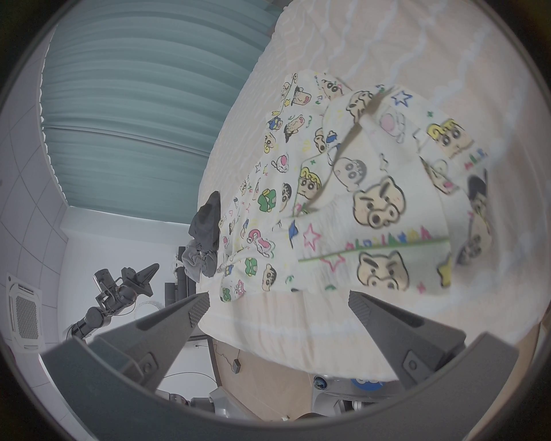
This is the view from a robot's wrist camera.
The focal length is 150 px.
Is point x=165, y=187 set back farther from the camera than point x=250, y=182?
yep
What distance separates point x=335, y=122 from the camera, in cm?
17.2 centimeters
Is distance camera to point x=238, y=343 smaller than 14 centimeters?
nope
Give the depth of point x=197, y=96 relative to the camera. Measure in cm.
103.6 centimeters
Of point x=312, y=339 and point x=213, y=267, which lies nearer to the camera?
point x=312, y=339
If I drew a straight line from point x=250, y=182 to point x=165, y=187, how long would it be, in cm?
208.7 centimeters
